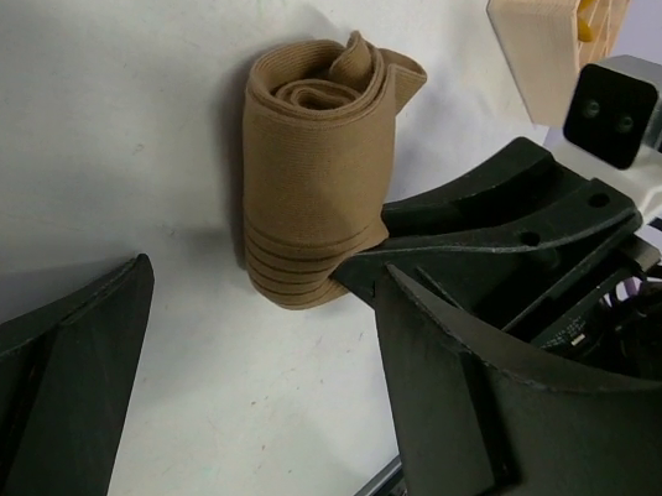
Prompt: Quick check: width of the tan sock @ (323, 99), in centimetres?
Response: 5.2

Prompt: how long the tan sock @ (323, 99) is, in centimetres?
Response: 9.4

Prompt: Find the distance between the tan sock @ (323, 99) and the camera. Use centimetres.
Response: 15.3

